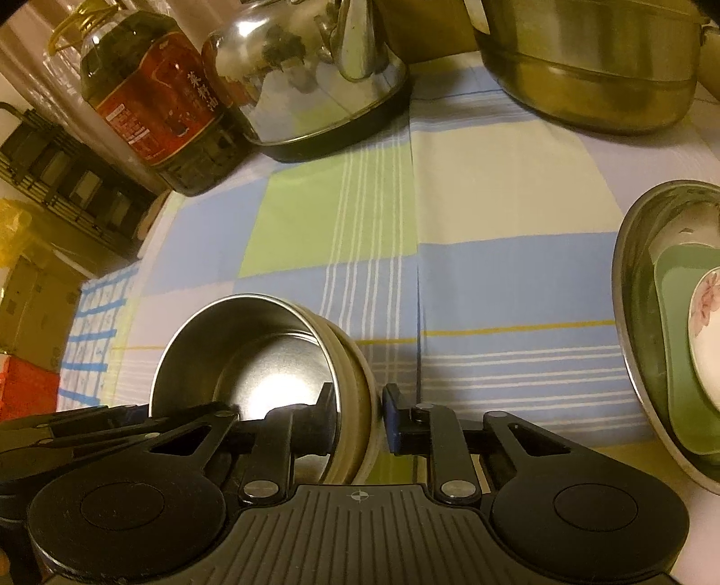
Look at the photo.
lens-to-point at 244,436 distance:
8.2 cm
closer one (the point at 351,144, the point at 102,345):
The point at 351,144
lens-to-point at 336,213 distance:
30.2 cm
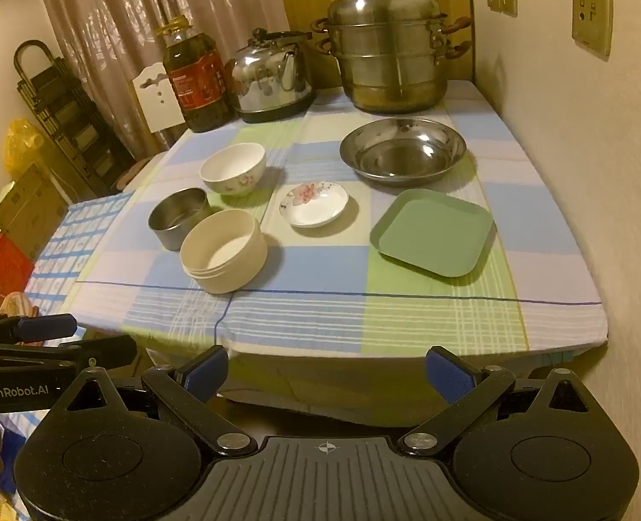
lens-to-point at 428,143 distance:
52.3 cm
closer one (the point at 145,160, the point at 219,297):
The point at 219,297
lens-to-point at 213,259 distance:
45.0 cm
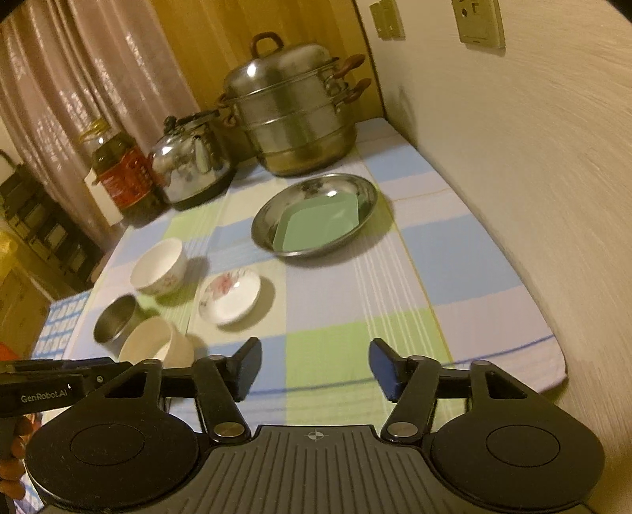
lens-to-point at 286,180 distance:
65.0 cm
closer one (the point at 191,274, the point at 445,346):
The point at 445,346
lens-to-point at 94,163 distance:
61.0 cm
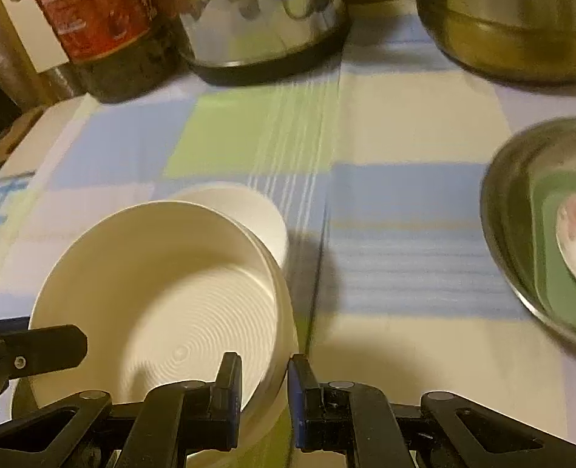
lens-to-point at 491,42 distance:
38.0 cm
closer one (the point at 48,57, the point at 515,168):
The point at 515,168
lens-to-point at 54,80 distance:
170.5 cm
